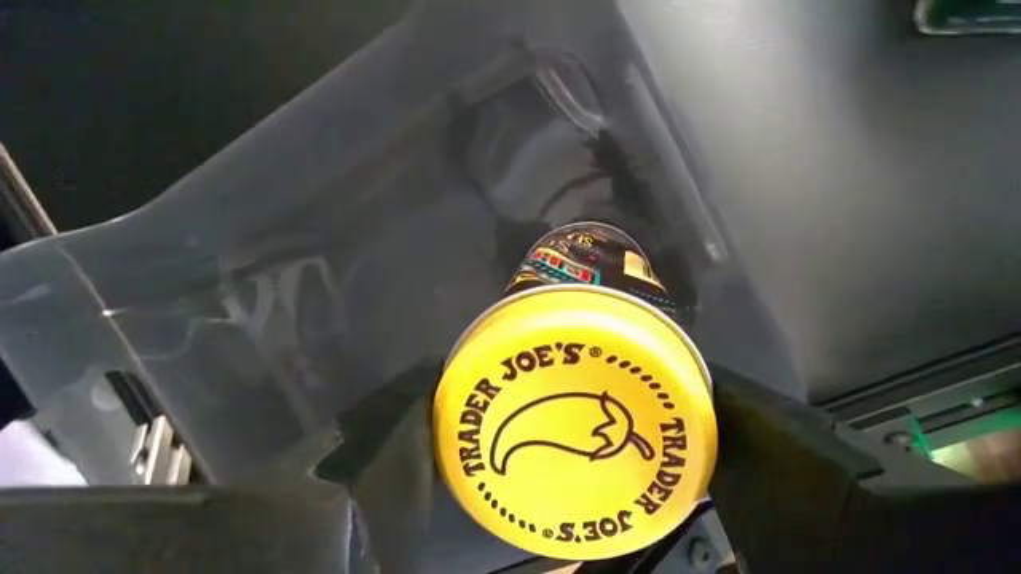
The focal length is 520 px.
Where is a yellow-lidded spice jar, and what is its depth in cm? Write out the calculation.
Location: (573, 423)
Edge pixels: (442, 475), (690, 339)
Size in pixels = sqrt((690 - 442)^2 + (475 - 339)^2) = 283 px
Actual size ≈ 4.5 cm
Depth = focal length * actual size / size in pixels = 520 * 4.5 / 283 = 8.3 cm
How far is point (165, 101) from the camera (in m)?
0.212
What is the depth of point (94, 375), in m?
0.251
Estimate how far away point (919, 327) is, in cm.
17.1
